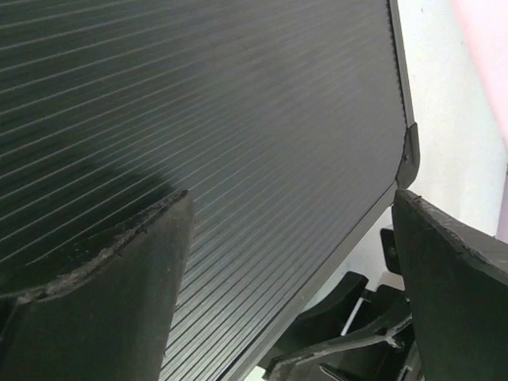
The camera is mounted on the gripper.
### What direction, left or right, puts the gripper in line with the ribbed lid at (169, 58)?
left

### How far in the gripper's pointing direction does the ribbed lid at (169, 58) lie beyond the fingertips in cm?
3.5

